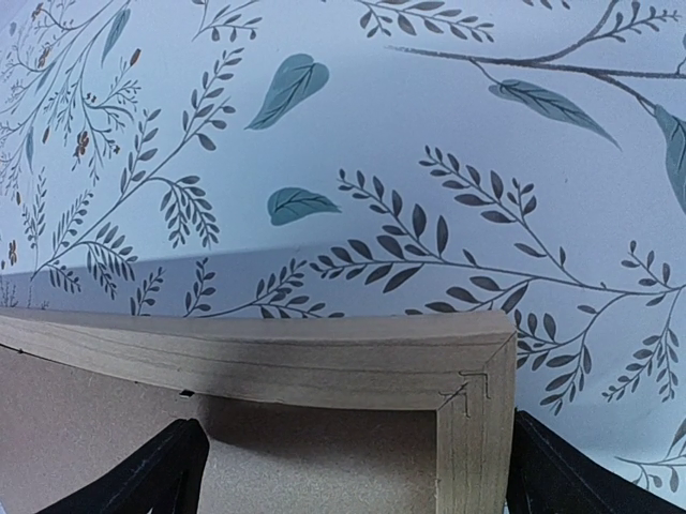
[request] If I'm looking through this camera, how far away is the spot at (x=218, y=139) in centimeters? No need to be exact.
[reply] 12 centimetres
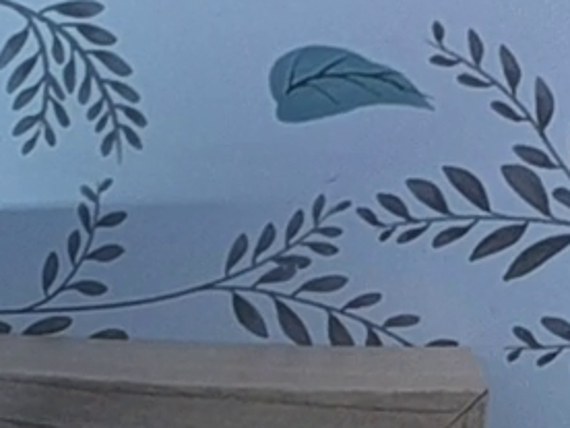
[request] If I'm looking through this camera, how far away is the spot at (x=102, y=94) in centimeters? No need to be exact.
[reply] 11 centimetres
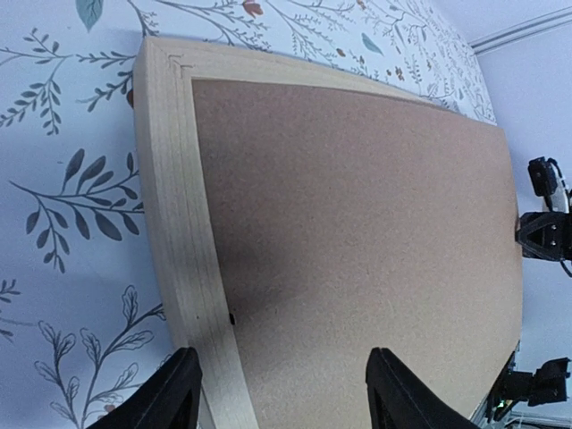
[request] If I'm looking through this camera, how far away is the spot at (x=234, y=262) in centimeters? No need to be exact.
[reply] 11 centimetres
